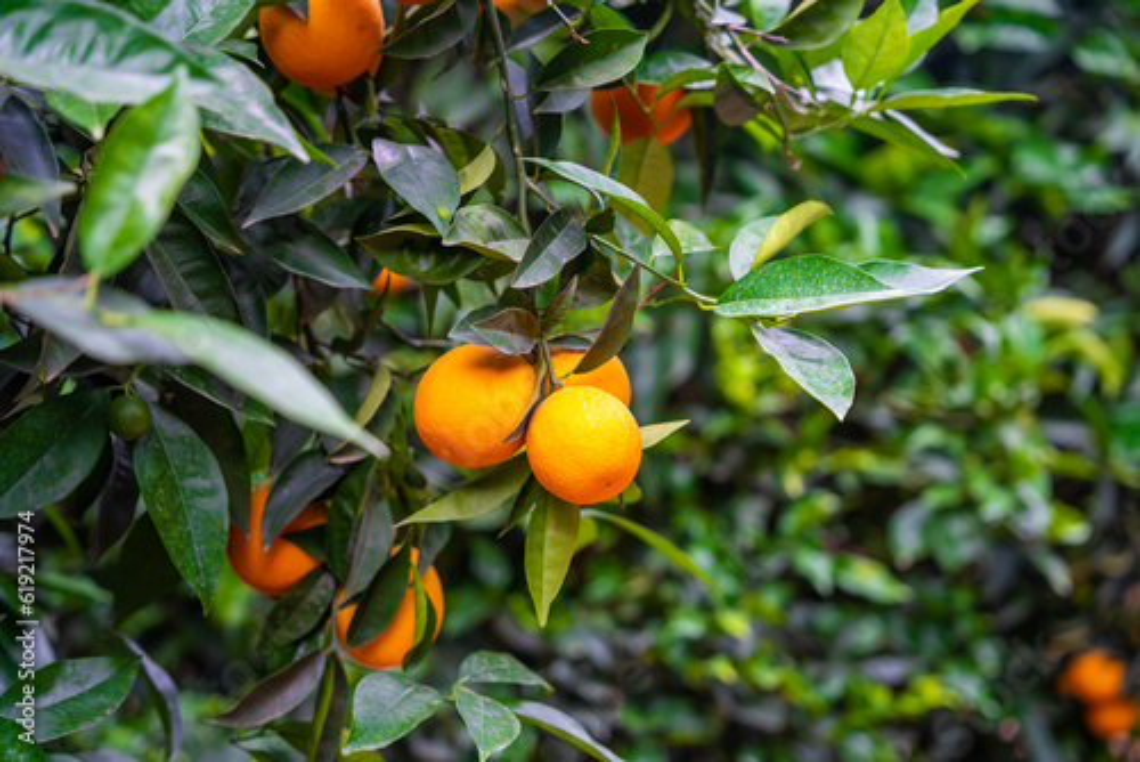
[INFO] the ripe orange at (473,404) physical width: 7.2 cm
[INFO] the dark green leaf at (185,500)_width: 4.7 cm
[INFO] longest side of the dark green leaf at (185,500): 12.5 cm
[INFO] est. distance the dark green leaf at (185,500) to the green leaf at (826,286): 39.4 cm
